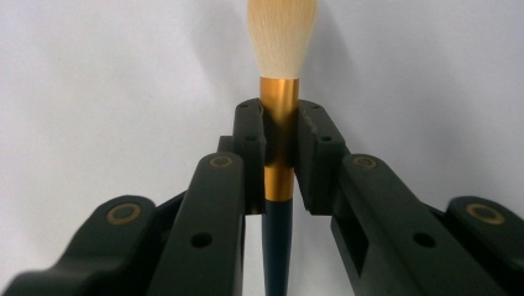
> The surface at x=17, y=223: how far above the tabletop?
0 millimetres.
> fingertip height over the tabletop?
32 millimetres.
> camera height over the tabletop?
137 millimetres.
